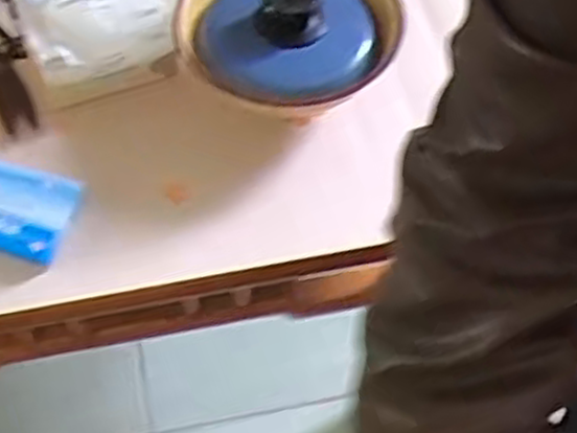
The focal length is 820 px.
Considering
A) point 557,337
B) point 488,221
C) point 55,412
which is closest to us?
point 488,221

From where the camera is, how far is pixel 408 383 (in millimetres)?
389

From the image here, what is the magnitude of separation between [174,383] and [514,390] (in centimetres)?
82.7

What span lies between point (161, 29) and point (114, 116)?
101mm

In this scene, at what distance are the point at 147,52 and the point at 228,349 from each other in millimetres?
535

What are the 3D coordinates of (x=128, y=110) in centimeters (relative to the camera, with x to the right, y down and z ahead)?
(-15.1, -10.0, 76.9)

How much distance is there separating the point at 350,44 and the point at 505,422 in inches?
15.21

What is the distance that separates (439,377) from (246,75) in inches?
13.88

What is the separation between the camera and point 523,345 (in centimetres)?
37.6

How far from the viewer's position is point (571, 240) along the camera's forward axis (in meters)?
0.343

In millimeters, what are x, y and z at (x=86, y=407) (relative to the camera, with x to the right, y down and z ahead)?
(-283, 267, 1134)

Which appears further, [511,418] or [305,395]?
[305,395]

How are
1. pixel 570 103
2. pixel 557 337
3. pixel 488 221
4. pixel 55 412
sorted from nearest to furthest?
pixel 570 103, pixel 488 221, pixel 557 337, pixel 55 412

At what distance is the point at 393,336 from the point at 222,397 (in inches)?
32.15

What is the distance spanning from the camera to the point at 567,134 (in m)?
0.309

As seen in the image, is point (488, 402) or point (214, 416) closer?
point (488, 402)

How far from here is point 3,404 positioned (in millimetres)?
1104

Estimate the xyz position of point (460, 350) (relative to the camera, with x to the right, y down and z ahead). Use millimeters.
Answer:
(77, 60, 370)

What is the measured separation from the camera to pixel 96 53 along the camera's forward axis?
2.304 feet

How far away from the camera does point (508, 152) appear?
1.035 ft

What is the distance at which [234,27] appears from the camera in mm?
673

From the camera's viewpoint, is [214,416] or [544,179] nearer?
[544,179]

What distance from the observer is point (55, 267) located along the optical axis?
0.639 m
